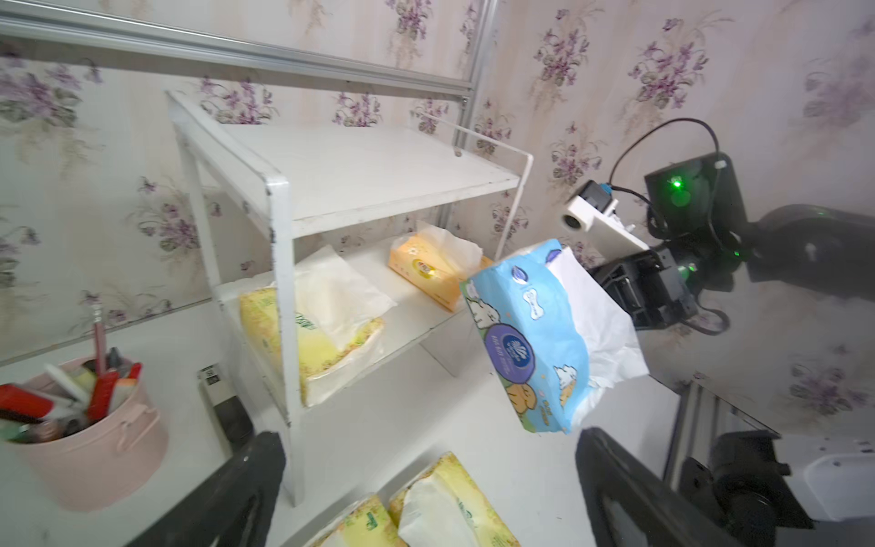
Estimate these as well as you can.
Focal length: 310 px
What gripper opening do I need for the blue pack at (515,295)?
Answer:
About 7.2cm.
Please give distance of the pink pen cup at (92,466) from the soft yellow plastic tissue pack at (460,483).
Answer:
About 36.0cm.
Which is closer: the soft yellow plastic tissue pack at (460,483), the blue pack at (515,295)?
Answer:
The blue pack.
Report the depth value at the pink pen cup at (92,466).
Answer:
About 28.6cm.
